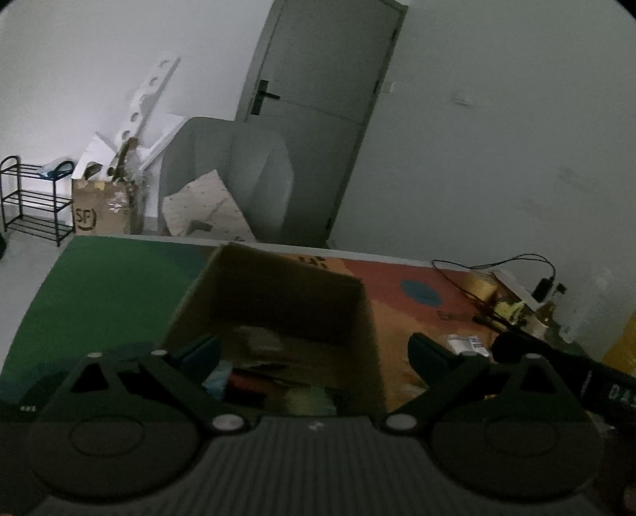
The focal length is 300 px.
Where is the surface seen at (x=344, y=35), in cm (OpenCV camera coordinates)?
(19.3, -150.0, 149.3)

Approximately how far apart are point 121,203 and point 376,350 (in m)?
1.635

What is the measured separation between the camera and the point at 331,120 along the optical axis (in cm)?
181.3

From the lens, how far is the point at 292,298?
31.4 centimetres

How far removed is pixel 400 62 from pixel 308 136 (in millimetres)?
821

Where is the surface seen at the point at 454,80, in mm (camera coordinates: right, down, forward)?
(698, -928, 1149)

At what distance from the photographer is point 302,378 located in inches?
11.24

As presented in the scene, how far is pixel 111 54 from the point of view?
3.572ft

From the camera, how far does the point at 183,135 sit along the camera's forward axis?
87.0 cm

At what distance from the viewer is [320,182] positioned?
2.048 metres

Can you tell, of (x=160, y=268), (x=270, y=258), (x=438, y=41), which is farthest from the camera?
(x=438, y=41)

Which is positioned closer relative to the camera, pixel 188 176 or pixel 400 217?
pixel 188 176

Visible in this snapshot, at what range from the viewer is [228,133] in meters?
0.965

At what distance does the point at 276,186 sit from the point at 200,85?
1.047 m

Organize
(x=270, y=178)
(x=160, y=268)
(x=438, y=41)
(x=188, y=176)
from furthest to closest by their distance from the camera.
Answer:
(x=438, y=41) → (x=270, y=178) → (x=188, y=176) → (x=160, y=268)

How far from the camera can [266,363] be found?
0.894 feet

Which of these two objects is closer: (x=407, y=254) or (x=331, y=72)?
(x=407, y=254)

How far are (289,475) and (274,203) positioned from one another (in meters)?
1.017

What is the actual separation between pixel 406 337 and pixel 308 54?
1818 mm

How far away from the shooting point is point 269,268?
0.299 meters

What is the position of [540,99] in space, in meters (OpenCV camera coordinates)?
(0.851, -0.629, 0.736)

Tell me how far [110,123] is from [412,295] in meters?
1.853

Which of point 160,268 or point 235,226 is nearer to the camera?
point 160,268
